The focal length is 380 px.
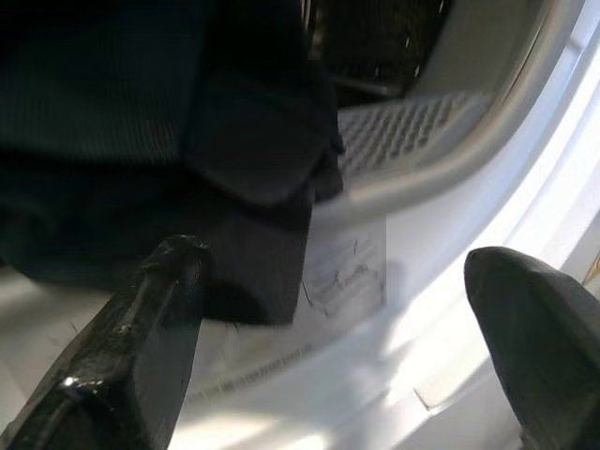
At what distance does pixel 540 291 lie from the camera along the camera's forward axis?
7.2 centimetres

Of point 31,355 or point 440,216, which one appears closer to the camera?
point 31,355

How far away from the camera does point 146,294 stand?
6.8cm

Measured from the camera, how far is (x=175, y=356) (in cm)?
7.2

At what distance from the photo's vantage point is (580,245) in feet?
0.662

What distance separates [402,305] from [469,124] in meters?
0.102

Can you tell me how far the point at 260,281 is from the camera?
0.116m

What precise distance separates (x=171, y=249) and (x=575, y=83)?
21.6cm

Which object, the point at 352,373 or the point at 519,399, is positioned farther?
the point at 352,373

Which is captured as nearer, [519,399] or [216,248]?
[519,399]

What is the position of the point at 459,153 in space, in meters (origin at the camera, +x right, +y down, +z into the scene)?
(0.080, -0.036, 0.196)

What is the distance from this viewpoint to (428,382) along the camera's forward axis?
189 mm

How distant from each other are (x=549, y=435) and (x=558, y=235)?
164mm

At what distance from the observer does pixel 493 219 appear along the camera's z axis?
190 millimetres

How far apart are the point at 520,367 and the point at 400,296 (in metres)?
0.101

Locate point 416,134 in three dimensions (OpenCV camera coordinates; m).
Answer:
(0.059, -0.047, 0.200)

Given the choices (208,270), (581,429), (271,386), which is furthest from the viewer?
(271,386)

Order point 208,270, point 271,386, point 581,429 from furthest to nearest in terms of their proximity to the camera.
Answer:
point 271,386 > point 208,270 > point 581,429

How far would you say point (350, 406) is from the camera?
0.179 metres

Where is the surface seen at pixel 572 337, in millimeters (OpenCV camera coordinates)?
(44, 19, 63)

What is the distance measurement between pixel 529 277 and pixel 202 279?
0.223ft

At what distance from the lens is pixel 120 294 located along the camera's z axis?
0.068 meters

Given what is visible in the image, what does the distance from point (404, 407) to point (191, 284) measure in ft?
0.485
